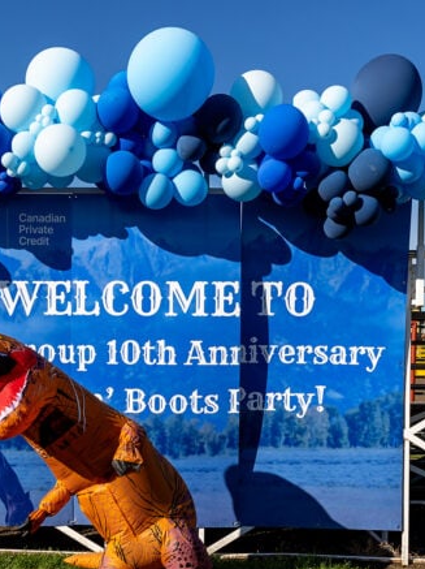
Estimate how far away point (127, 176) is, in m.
5.266
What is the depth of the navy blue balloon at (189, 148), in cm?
518.0
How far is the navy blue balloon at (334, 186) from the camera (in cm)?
529.3
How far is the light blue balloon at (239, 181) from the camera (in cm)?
528.9
